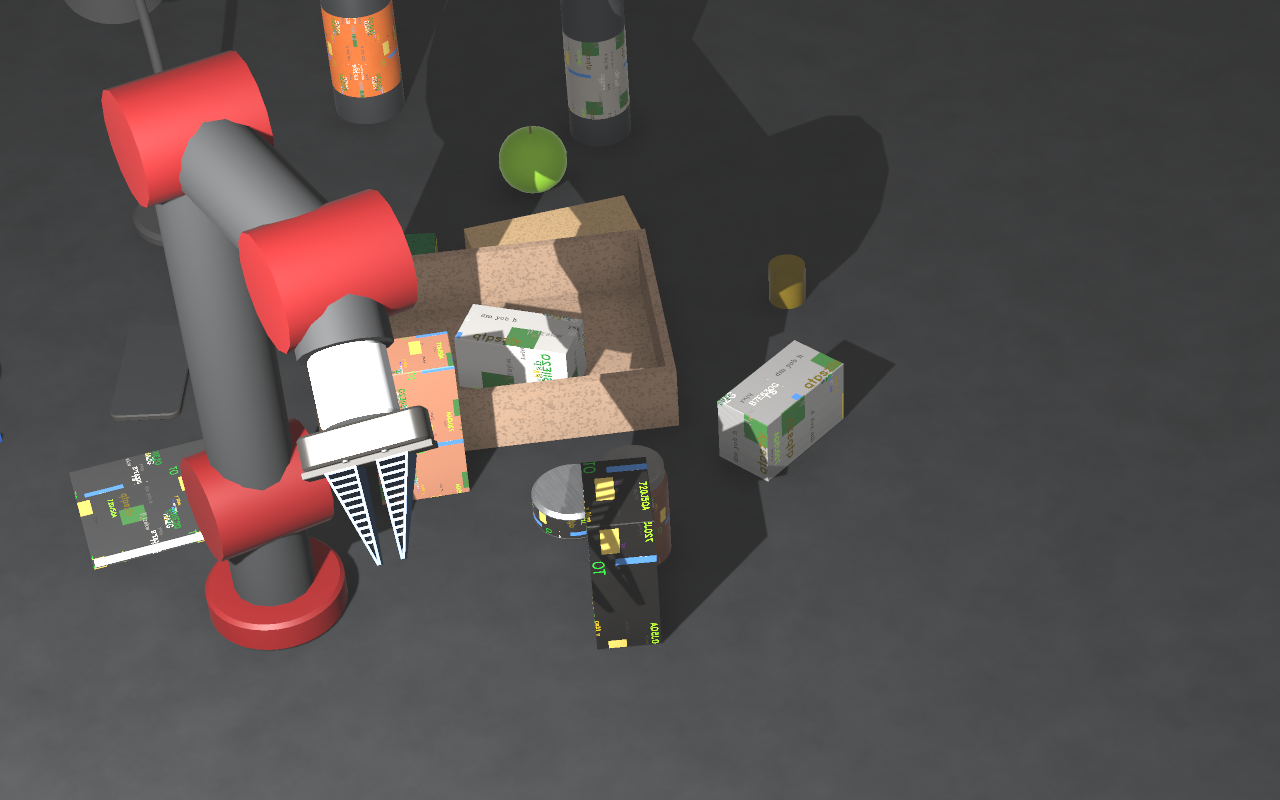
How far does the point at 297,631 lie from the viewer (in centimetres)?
248.8

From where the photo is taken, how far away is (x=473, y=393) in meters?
2.673

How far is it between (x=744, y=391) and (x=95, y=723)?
2.420 ft

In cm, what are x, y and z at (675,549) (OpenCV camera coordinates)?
(3.6, 15.2, 258.4)

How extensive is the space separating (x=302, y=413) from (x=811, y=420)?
55.9 cm

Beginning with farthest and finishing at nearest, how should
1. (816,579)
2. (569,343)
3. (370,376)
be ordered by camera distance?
(569,343) > (816,579) > (370,376)

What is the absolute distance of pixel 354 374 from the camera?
2060 millimetres

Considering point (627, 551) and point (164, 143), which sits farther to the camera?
point (627, 551)

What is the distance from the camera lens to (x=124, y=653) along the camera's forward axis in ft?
8.227

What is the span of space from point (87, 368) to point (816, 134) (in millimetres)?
934

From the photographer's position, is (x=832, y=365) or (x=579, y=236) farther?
(x=579, y=236)

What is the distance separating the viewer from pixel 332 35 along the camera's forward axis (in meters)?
3.143

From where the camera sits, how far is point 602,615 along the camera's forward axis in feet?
8.039

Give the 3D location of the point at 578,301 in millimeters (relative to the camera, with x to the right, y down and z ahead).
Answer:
(-70, -112, 2904)

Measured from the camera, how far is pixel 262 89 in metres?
3.287

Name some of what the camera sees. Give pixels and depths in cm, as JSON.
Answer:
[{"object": "cylinder", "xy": [787, 281], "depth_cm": 285.4}]

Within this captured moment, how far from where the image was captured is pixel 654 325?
109.37 inches

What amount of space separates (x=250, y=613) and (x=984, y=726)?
0.719 metres
